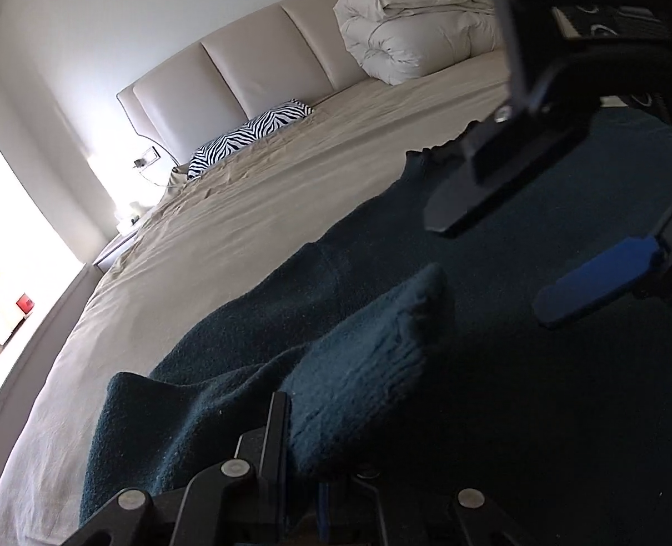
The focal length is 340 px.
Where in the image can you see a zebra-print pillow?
(249, 136)

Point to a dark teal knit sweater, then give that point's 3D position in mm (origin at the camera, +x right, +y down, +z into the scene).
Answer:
[548,402], at (90, 50, 113)

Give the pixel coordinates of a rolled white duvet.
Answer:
(415,25)

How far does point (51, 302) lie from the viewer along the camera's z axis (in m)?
1.257

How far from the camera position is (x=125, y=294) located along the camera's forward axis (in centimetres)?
47.4

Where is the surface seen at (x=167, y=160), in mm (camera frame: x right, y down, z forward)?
(-978, -699, 1774)

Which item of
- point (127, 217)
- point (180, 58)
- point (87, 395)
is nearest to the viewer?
point (87, 395)

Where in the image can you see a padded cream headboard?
(265, 64)

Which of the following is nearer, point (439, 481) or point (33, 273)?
point (439, 481)

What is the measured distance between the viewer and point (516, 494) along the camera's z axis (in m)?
0.092

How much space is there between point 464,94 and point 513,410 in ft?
2.299

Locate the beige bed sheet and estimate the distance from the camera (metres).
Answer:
[199,264], 0.415 metres

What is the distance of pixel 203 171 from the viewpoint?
138.3cm

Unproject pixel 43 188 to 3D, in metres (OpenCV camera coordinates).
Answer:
(-1.810, -0.613, 1.506)

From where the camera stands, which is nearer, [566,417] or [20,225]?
[566,417]

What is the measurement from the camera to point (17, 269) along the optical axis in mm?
1584

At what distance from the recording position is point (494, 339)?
14.7 centimetres

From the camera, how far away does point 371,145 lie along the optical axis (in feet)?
1.729

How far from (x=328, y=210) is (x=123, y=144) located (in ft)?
6.585

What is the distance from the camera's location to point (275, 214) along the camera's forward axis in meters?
0.436

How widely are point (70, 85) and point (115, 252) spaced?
49.01 inches

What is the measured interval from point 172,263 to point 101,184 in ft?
6.396
